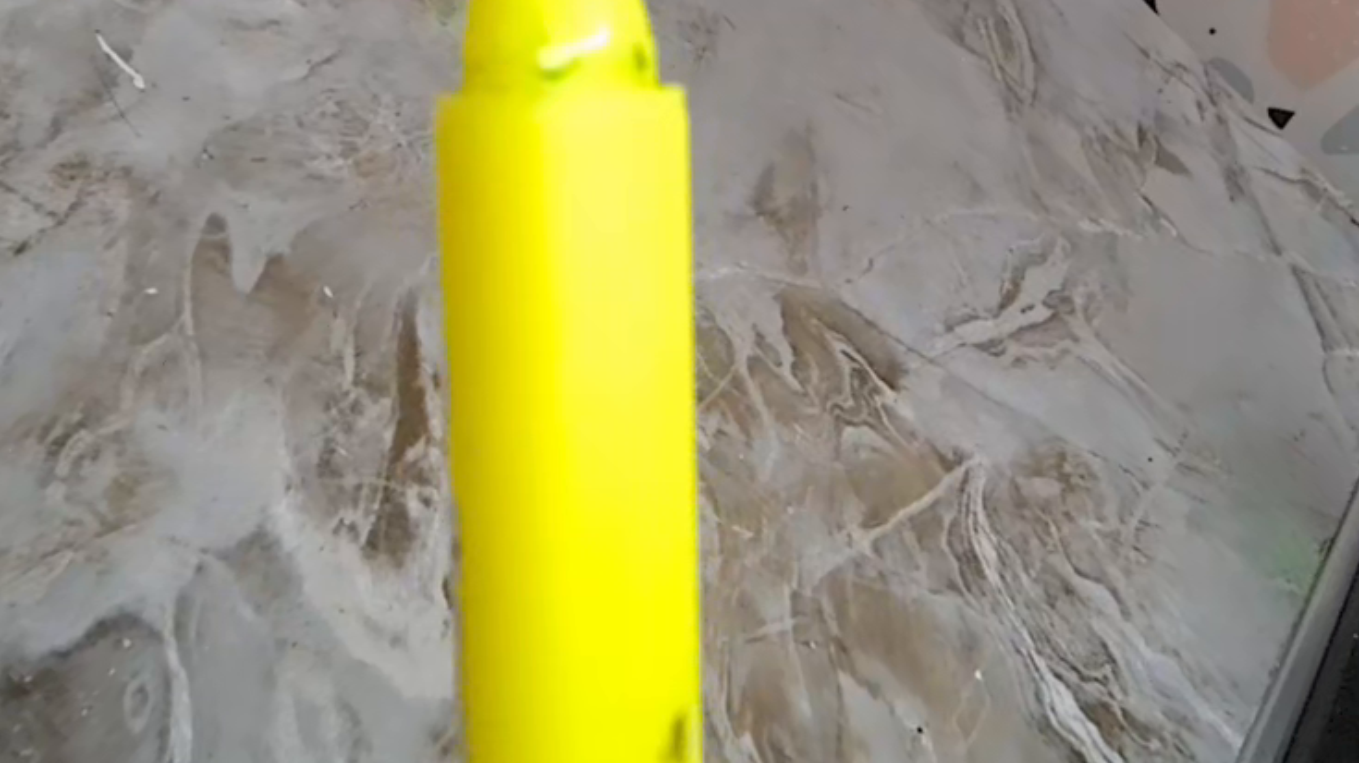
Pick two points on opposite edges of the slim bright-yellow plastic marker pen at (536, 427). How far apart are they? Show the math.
True span ≈ 1.3 cm
Opposite edges: (450, 431), (694, 422)
Apparent span = √((694 - 450)² + (431 - 422)²) = 244 px
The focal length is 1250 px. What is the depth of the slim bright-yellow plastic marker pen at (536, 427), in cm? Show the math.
Distance from the camera = focal length × true span / apparent span = 1250 × 1.3 / 244 = 6.7 cm
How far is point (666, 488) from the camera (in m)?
0.066
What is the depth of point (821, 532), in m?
0.322
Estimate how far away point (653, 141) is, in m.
0.065
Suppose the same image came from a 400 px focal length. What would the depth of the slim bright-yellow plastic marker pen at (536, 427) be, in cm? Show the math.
Distance from the camera = focal length × true span / apparent span = 400 × 1.3 / 244 = 2.1 cm
